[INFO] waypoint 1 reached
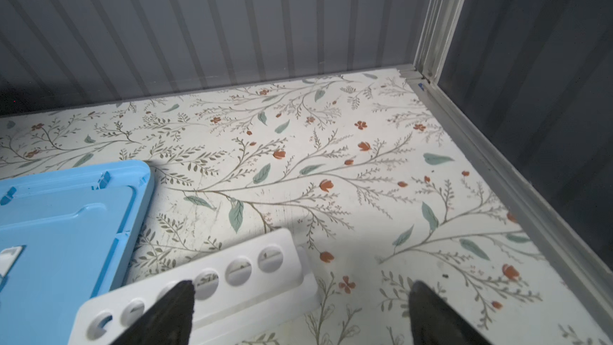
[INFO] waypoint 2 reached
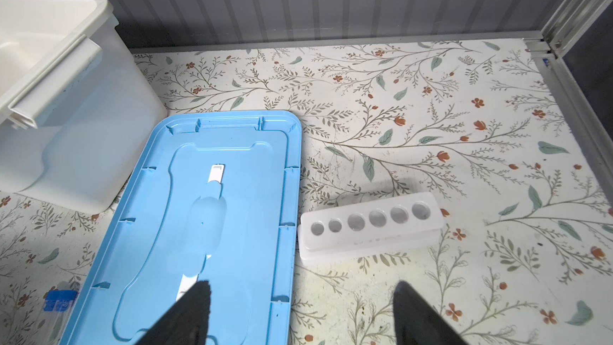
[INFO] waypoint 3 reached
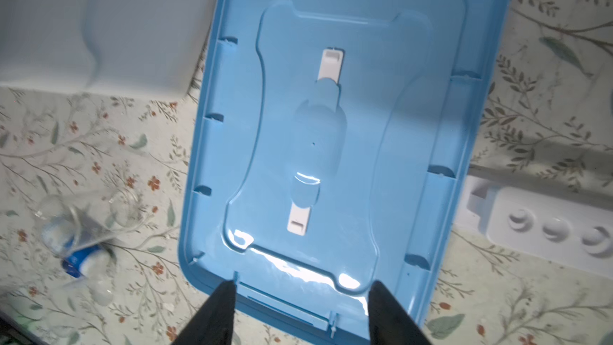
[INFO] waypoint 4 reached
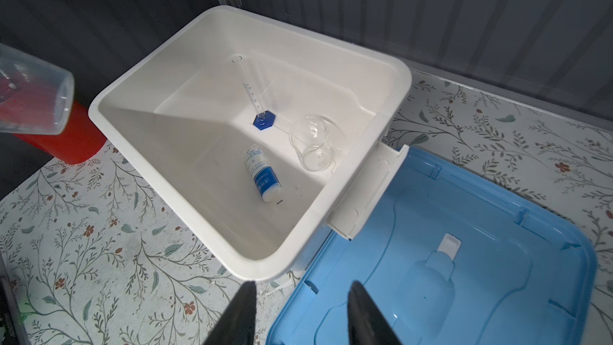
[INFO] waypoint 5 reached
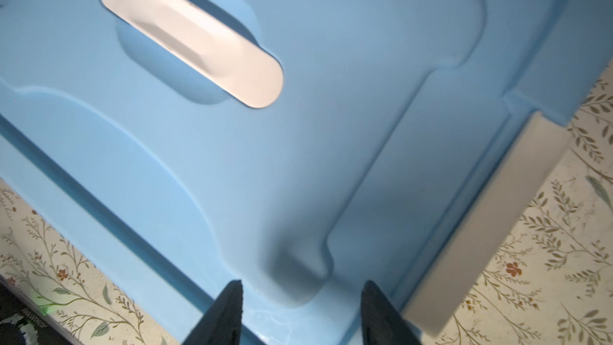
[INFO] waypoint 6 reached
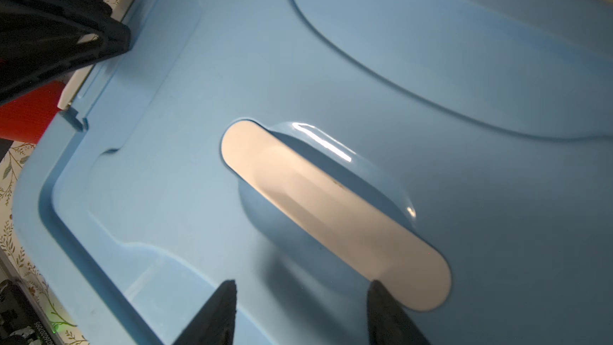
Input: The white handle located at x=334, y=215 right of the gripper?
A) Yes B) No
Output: A
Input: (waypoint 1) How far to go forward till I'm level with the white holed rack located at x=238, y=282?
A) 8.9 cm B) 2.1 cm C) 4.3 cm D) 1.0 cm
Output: C
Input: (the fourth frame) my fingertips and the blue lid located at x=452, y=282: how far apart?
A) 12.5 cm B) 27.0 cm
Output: B
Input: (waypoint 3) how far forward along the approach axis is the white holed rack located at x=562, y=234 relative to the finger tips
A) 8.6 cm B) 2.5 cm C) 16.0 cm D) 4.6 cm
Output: D
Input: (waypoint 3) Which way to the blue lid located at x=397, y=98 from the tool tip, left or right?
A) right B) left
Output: A
